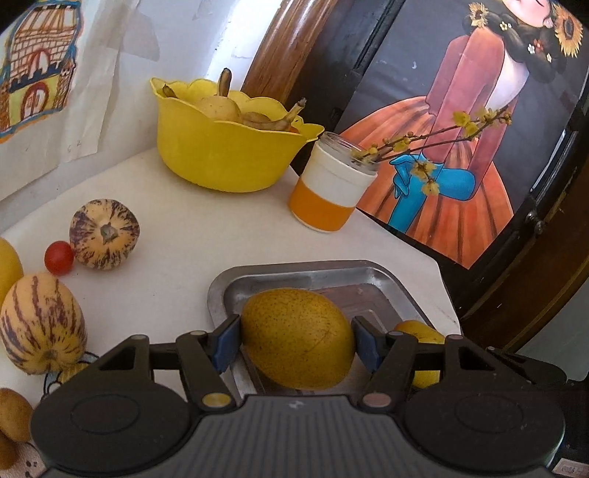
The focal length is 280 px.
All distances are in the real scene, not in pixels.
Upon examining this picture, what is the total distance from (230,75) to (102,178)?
19.4 cm

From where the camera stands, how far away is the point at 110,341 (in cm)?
13.1

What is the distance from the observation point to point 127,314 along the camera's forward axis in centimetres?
15.0

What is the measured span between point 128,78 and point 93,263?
0.668 ft

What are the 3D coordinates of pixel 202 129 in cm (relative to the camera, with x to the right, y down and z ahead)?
(-8.5, -11.4, 21.9)

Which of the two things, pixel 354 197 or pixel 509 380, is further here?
pixel 354 197

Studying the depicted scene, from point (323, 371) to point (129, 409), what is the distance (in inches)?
3.75

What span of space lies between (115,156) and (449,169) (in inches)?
27.86

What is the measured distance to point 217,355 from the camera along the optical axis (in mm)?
101

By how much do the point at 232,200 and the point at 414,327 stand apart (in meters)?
0.231

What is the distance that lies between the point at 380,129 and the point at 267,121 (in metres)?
0.376

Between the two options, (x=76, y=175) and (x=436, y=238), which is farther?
(x=436, y=238)

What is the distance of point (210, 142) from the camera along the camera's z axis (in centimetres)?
23.1

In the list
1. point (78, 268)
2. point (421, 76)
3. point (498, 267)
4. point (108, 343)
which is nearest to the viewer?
point (108, 343)

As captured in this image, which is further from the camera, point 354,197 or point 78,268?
point 354,197

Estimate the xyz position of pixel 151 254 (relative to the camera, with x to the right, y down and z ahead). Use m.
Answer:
(-0.114, -0.001, 0.195)

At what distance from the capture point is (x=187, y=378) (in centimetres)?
6.8

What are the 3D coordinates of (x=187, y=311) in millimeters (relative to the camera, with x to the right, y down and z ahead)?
(-74, 39, 175)

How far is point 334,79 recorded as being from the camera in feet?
1.713

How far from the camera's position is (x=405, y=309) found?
262 mm

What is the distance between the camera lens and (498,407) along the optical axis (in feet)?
0.149

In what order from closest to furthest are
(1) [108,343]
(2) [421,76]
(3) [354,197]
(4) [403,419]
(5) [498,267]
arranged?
(4) [403,419] → (1) [108,343] → (3) [354,197] → (2) [421,76] → (5) [498,267]

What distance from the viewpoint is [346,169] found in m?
0.278
